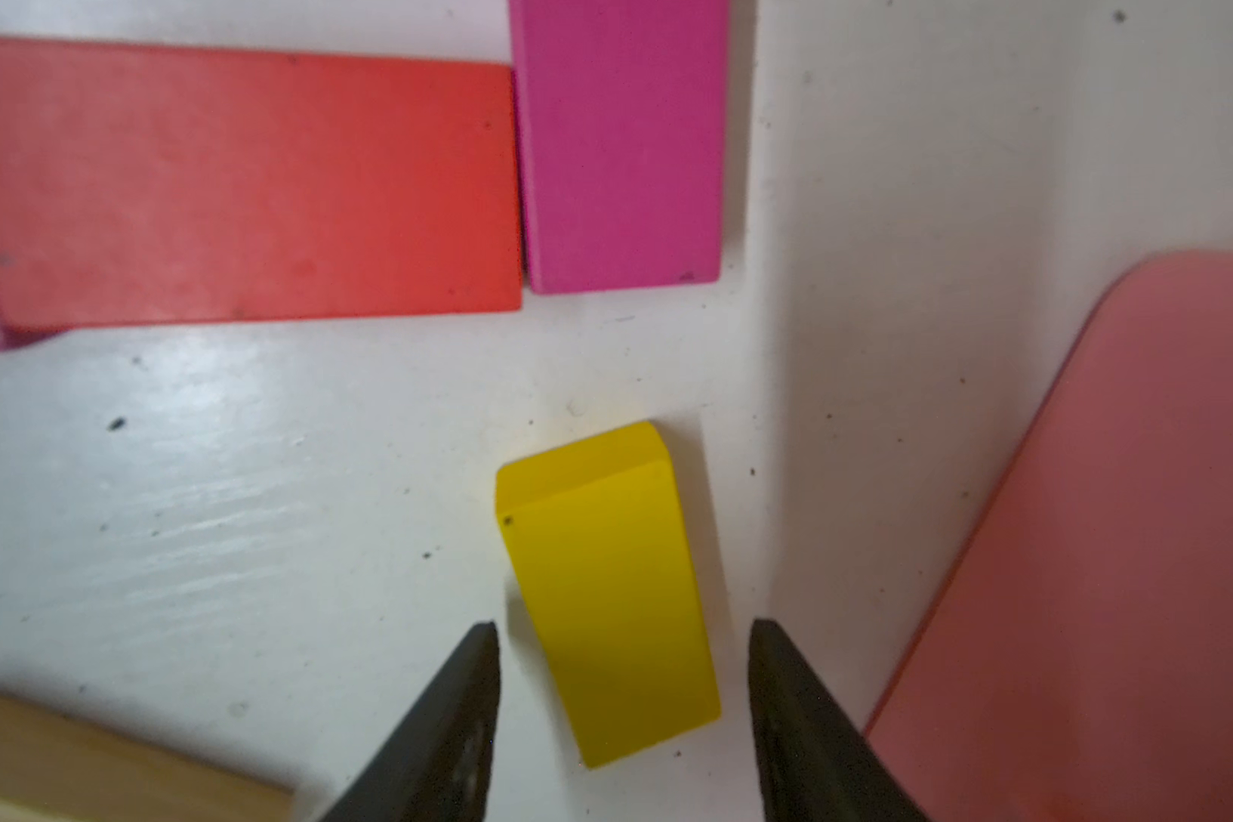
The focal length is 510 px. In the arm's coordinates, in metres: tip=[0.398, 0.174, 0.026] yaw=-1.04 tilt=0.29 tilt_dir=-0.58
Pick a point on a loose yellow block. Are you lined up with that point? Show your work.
Loose yellow block: pixel (612, 590)
Where the gripper would land: (617, 658)
Gap right in the image ≈ -0.001 m
Gap up in the image ≈ 0.016 m
Image right, in the arm's axes = (cos(yaw), sin(yaw)) = (cos(-1.04), sin(-1.04)) = (0.506, -0.862)
Image up, in the arm's axes = (-sin(yaw), cos(yaw)) = (0.862, 0.506)
Move = gap right × image right + gap up × image up = -0.001 × (0.506, -0.862) + 0.016 × (0.862, 0.506) = (0.013, 0.009) m
Target = tip + move = (0.398, 0.174) + (0.013, 0.009) = (0.411, 0.183) m
Length of the move = √(0.013² + 0.009²) = 0.016 m
Lined up (within 0.02 m)? 0.016 < 0.02, so yes
